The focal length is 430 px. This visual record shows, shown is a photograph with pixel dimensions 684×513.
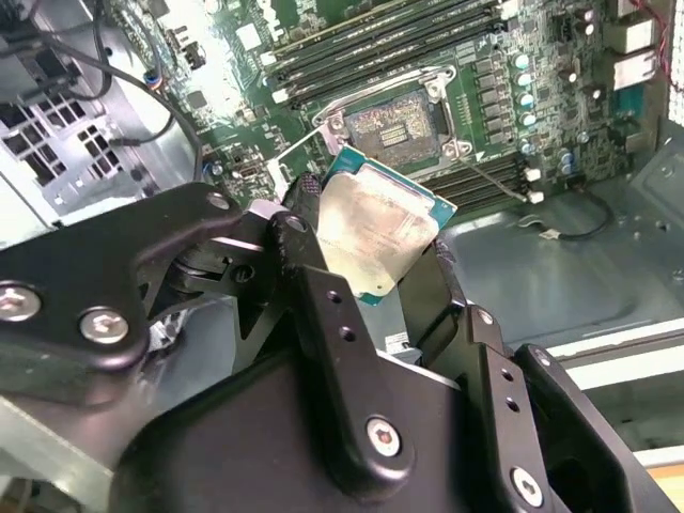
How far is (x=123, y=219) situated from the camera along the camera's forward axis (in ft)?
0.266

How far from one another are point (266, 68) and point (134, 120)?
0.379 ft

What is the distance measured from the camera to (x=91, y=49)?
277 mm

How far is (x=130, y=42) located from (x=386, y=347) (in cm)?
26.0

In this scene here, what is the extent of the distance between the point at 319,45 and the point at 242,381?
25.5 cm

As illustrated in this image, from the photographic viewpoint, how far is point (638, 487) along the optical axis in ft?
0.263

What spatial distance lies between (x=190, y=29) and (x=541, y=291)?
11.00 inches

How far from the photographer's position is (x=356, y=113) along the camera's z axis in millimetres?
295

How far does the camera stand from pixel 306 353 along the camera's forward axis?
77mm

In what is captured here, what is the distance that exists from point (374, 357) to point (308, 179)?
0.079 meters

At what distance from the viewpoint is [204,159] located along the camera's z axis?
321 mm

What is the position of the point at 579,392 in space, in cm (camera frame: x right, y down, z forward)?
(5.8, 3.4, 10.2)

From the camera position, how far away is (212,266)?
0.335 feet

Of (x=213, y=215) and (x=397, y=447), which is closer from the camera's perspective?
(x=397, y=447)

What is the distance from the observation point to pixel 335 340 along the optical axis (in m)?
0.075

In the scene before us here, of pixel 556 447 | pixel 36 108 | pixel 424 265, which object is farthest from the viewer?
pixel 36 108

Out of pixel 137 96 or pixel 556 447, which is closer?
pixel 556 447

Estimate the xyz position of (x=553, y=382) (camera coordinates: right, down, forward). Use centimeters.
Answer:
(5.2, 3.1, 10.3)

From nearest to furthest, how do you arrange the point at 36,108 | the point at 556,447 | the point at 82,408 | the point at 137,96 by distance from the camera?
the point at 82,408, the point at 556,447, the point at 36,108, the point at 137,96

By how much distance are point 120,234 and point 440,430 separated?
6.9cm

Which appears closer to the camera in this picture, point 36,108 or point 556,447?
point 556,447

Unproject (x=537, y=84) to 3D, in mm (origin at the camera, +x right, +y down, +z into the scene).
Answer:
(133, -115, 284)

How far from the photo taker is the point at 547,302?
0.258 metres
